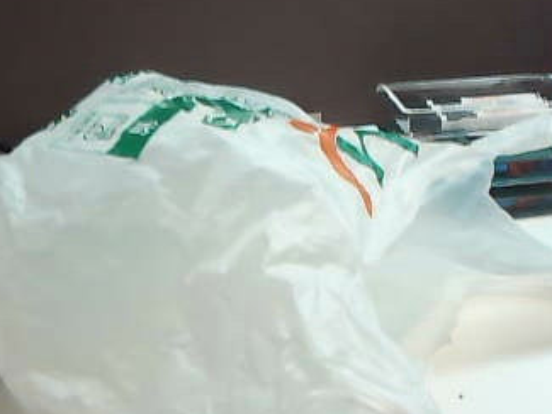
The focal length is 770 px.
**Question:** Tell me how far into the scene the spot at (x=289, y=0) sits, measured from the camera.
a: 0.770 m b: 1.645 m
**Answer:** a

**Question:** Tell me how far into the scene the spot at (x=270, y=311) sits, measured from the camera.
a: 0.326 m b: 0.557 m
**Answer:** a

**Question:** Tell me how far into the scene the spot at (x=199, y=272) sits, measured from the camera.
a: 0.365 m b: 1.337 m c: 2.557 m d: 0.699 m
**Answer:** a

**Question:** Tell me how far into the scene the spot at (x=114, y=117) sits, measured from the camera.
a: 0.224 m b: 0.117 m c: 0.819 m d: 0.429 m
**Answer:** d

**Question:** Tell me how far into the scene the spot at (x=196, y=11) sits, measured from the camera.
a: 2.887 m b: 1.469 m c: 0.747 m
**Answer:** c

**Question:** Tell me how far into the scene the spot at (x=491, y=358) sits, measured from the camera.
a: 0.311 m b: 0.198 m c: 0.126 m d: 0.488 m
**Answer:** d

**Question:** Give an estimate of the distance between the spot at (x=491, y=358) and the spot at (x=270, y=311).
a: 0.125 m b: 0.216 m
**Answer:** b

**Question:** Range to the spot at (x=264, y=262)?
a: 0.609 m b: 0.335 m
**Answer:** b

